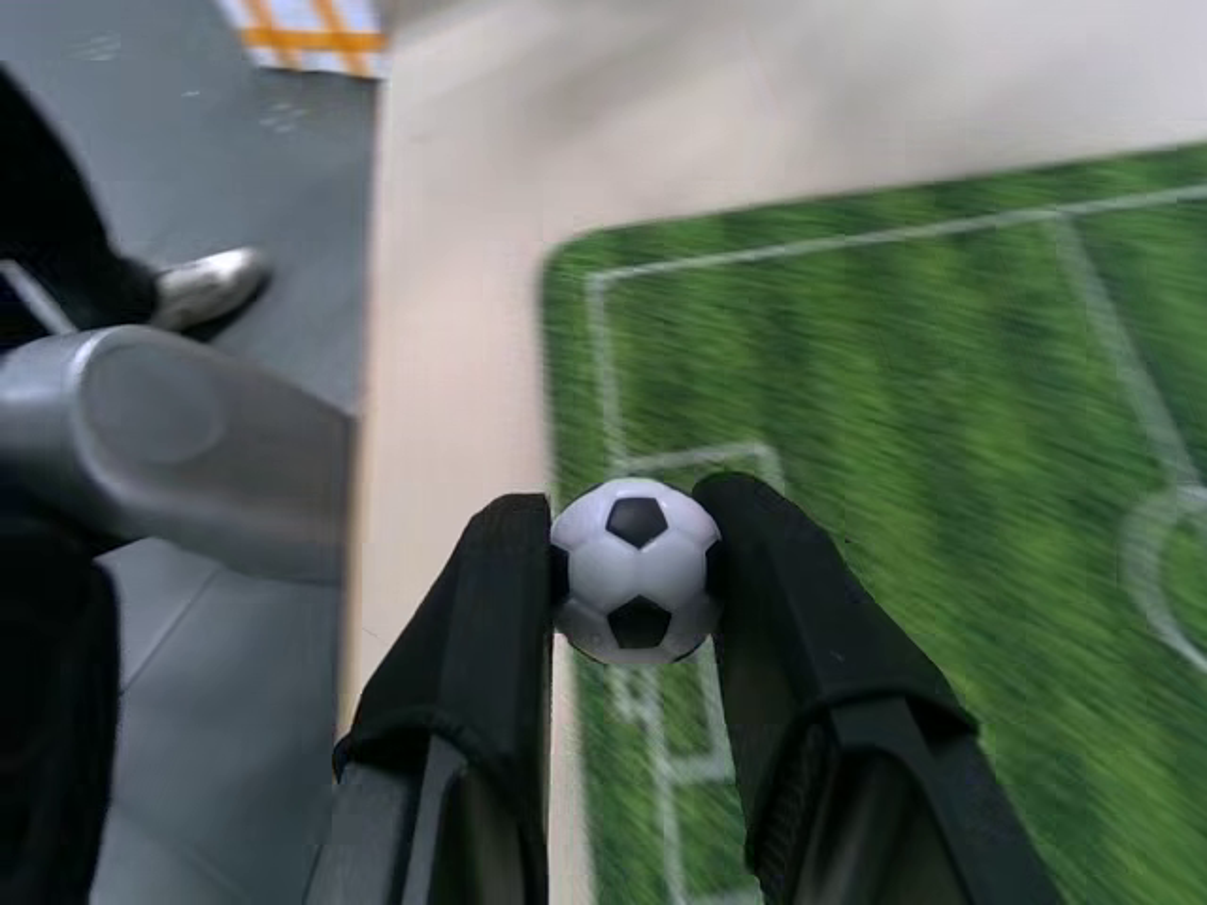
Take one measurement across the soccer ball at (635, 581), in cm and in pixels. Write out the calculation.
True span ≈ 2.1 cm
Edges: (635, 479), (635, 664)
Span in the image = 664 − 479 = 185 px
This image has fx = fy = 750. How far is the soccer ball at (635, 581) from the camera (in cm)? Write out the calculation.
Depth = focal length × true span / span in the image = 750 × 2.1 / 185 = 8.5 cm
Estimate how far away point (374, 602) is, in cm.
15.8
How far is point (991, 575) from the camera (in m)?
0.135
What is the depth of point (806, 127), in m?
0.191
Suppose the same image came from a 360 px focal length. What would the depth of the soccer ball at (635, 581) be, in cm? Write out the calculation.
Depth = focal length × true span / span in the image = 360 × 2.1 / 185 = 4.1 cm
